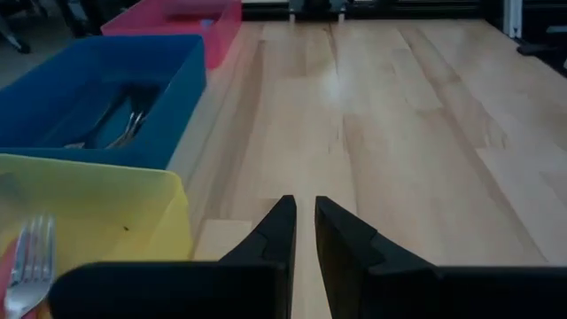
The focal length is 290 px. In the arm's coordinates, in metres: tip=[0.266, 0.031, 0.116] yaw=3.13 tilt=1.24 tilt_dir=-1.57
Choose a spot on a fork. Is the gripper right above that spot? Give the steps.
Fork: at (32, 276)
Spot straight below the gripper: below the picture
Offset right in the picture ≈ -0.192 m
Offset up in the picture ≈ 0.032 m
Picture right, in the arm's axes = (cos(yaw), sin(yaw)) = (cos(3.13), sin(3.13)) = (-1.000, 0.012)
Picture up, in the arm's axes = (-sin(yaw), cos(yaw)) = (-0.012, -1.000)
Move = offset right * picture right + offset up * picture up = -0.192 * (-1.000, 0.012) + 0.032 * (-0.012, -1.000) = (0.192, -0.034) m
Target = tip + move = (0.266, 0.031) + (0.192, -0.034) = (0.458, -0.003) m
Length of the move = sqrt(0.192^2 + (-0.034)^2) = 0.195 m
Lined up (within 0.02 m)? 0.195 >= 0.02, so no
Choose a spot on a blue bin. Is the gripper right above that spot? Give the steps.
Blue bin: at (54, 102)
Spot straight below the gripper: below the picture
Offset right in the picture ≈ -0.308 m
Offset up in the picture ≈ 0.254 m
Picture right, in the arm's axes = (cos(yaw), sin(yaw)) = (cos(3.13), sin(3.13)) = (-1.000, 0.012)
Picture up, in the arm's axes = (-sin(yaw), cos(yaw)) = (-0.012, -1.000)
Move = offset right * picture right + offset up * picture up = -0.308 * (-1.000, 0.012) + 0.254 * (-0.012, -1.000) = (0.305, -0.258) m
Target = tip + move = (0.266, 0.031) + (0.305, -0.258) = (0.571, -0.227) m
Length of the move = sqrt(0.305^2 + (-0.258)^2) = 0.399 m
Lined up (within 0.02 m)? 0.399 >= 0.02, so no
